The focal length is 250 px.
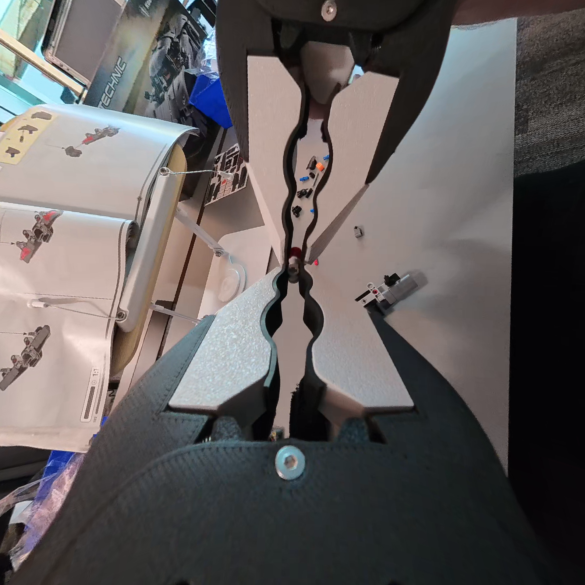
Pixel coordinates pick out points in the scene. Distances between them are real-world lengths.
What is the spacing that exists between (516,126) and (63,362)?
1444 mm

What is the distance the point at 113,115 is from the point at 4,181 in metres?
0.173

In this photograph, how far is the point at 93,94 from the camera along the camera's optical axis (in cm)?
49.6

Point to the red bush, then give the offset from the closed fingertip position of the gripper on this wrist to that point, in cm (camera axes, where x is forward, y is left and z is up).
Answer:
(296, 252), offset (0.2, -0.2, 1.0)

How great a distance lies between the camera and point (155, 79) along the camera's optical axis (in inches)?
22.08

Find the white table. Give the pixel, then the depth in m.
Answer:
(443, 158), 0.280 m

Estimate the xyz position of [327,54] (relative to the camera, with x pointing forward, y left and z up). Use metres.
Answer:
(0.113, -0.016, 0.109)

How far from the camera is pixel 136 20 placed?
516 mm

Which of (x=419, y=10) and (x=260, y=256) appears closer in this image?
(x=419, y=10)

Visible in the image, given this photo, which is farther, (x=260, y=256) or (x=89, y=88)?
(x=89, y=88)

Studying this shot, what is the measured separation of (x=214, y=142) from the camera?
0.690 m

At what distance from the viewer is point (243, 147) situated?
0.397 ft

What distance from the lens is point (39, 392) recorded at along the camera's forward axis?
0.818ft

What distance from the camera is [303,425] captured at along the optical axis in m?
0.276

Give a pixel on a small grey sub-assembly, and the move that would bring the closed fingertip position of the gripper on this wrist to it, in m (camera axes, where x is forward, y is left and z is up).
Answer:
(391, 289), offset (0.100, -0.101, -0.013)

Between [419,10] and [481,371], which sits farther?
[481,371]

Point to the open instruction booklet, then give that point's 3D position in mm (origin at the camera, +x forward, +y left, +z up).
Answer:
(63,253), at (262, 245, 42)

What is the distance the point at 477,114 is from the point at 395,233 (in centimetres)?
15.2

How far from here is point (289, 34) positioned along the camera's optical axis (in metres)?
0.098

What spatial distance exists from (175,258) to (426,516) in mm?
690

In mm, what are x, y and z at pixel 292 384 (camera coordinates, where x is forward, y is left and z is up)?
(320, 1, -120)
